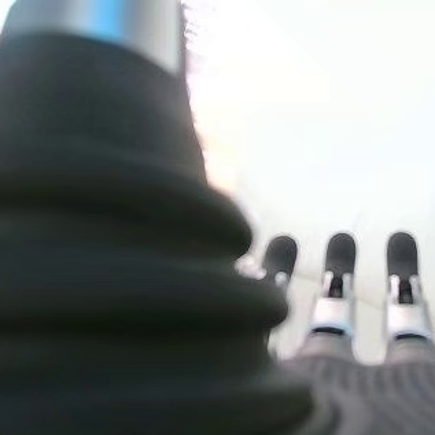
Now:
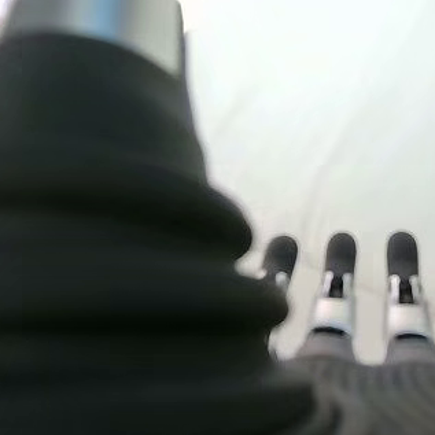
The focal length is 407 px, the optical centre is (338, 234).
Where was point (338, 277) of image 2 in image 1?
on the gripper
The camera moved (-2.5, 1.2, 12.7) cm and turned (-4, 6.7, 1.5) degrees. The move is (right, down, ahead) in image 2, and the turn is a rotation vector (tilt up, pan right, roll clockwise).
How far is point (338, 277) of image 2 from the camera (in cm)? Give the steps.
Same point in image 1: it moves with the camera, so can't triangulate
Depth ≈ 15.6 cm
